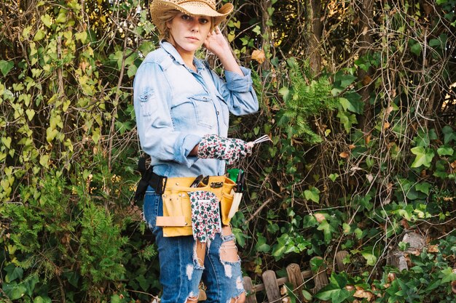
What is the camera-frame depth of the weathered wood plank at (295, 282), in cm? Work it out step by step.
Edge pixels: (291, 263), (302, 300)
Physical size across the line of sight: about 20.9 cm
Apparent size = sqrt((302 - 291)^2 + (300 - 263)^2) = 39 px
Focal length: about 670 px
Distance = focal length * physical size / apparent size = 670 * 20.9 / 39 = 359.1 cm
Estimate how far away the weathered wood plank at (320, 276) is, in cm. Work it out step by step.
Edge pixels: (315, 256), (320, 289)
Physical size across the line of sight: about 18.2 cm
Apparent size = sqrt((320 - 315)^2 + (289 - 256)^2) = 33 px
Distance = focal length * physical size / apparent size = 670 * 18.2 / 33 = 369.5 cm
